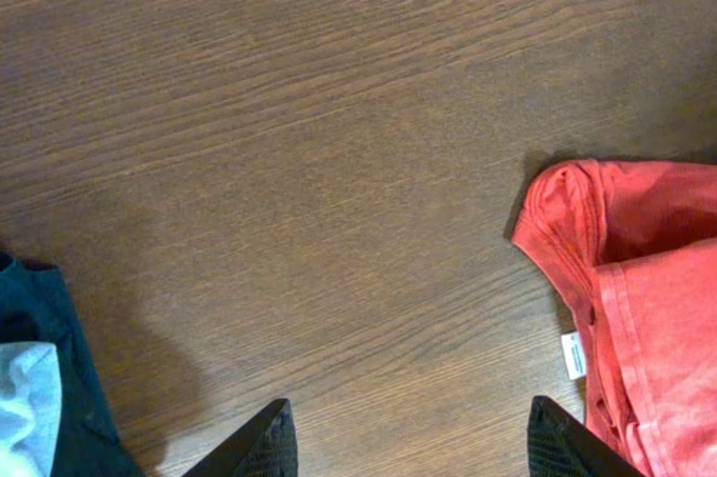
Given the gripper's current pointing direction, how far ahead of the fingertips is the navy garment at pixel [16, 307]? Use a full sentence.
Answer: In the pointing direction, the distance still to close between the jaws and the navy garment at pixel [16, 307] is 13.8 cm.
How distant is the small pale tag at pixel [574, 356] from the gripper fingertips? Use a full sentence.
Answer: From the fingertips, the distance to the small pale tag at pixel [574, 356] comes to 25.4 cm.
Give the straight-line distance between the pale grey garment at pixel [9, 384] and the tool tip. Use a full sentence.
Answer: The pale grey garment at pixel [9, 384] lies roughly 22.0 cm from the fingertips.
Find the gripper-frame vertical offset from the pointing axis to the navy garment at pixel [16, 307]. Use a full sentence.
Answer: The TCP, moving up or down in the end effector's frame to center on the navy garment at pixel [16, 307], needs to go 6.0 cm down.
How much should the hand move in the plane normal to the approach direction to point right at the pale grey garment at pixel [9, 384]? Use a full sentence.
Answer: The sideways and vertical offset from the gripper's axis to the pale grey garment at pixel [9, 384] is 18.6 cm left and 7.3 cm down.
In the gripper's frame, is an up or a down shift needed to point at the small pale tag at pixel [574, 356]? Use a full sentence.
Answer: In gripper coordinates, pointing straight at the small pale tag at pixel [574, 356] requires the gripper to move down.
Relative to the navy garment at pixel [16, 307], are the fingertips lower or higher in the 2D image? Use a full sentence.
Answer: The fingertips are lower in the 2D image.
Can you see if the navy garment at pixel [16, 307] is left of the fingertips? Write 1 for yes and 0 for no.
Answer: 1
